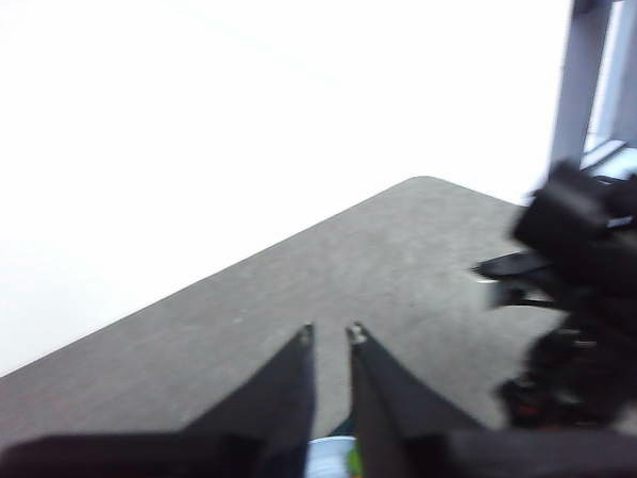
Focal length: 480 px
The spot at (541, 101) is at a depth of 1324 millimetres.
The z-distance from the camera to the spot at (349, 108) is 892 millimetres.
From the camera's viewpoint, the farther of the spot at (379, 390) and the spot at (530, 119) is the spot at (530, 119).
distance from the spot at (530, 119) to the spot at (379, 390) is roughly 1420 millimetres
The spot at (248, 239) sits 852 millimetres from the camera.
The spot at (313, 168) appears at a camera distance of 891 millimetres.
The camera is separated from the spot at (21, 360) by 671 millimetres.
